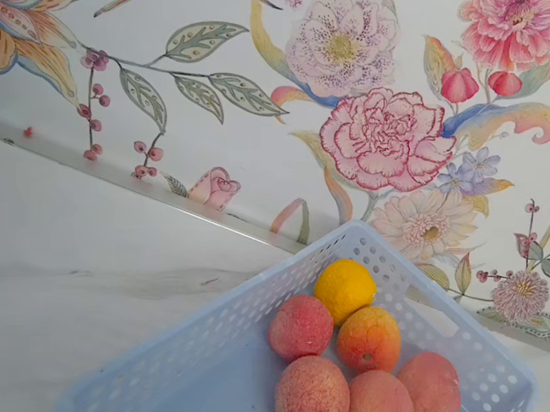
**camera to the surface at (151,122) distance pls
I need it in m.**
Approx. 0.563 m

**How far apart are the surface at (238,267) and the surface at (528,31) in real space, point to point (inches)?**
Approx. 15.6 in

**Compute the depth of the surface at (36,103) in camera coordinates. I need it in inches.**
Approx. 22.6 in

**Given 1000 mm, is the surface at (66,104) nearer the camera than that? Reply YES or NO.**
YES

